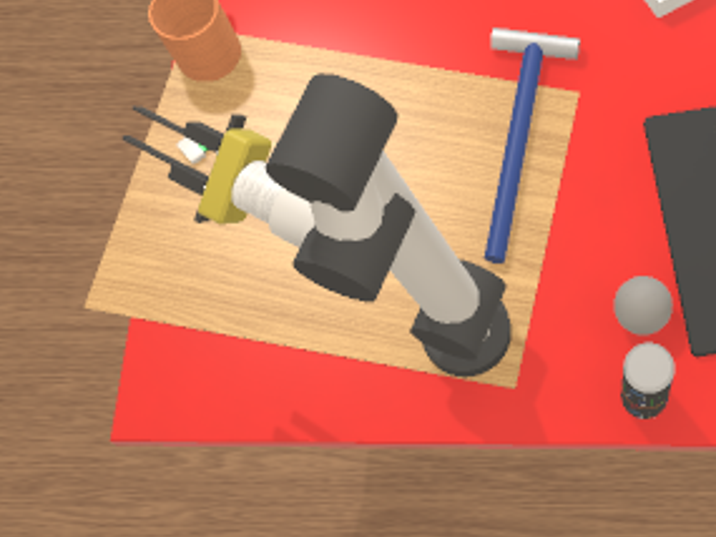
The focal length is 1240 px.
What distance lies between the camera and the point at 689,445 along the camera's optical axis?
136.5 cm

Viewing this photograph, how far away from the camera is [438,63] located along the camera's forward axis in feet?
5.159

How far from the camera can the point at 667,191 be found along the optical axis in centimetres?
145.1

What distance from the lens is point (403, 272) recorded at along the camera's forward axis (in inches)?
46.94

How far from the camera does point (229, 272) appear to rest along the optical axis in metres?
1.525

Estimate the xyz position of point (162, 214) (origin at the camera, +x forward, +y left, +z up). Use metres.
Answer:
(1.565, 0.229, 0.067)

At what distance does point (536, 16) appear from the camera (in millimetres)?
1572

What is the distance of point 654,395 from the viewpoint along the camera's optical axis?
1272 mm

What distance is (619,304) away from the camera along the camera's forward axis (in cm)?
137.7

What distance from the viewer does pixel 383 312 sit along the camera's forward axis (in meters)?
1.475
